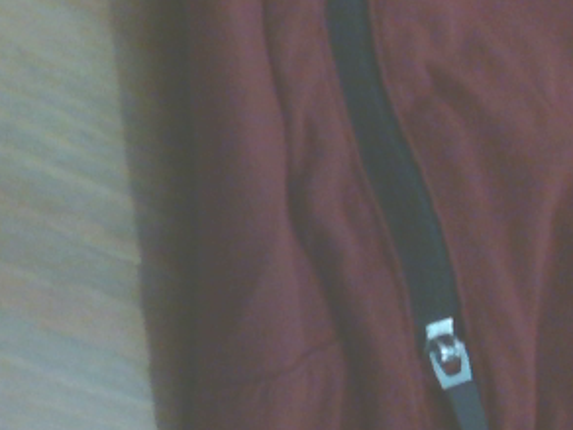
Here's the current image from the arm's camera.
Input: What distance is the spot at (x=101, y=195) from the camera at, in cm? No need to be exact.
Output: 18
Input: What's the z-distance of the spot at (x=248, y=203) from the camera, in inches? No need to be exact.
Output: 7
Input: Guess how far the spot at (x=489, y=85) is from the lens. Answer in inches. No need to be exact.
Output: 9
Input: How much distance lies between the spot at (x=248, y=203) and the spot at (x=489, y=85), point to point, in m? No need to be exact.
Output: 0.06
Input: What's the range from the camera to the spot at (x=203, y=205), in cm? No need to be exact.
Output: 19
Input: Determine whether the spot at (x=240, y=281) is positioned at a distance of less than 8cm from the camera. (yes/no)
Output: no
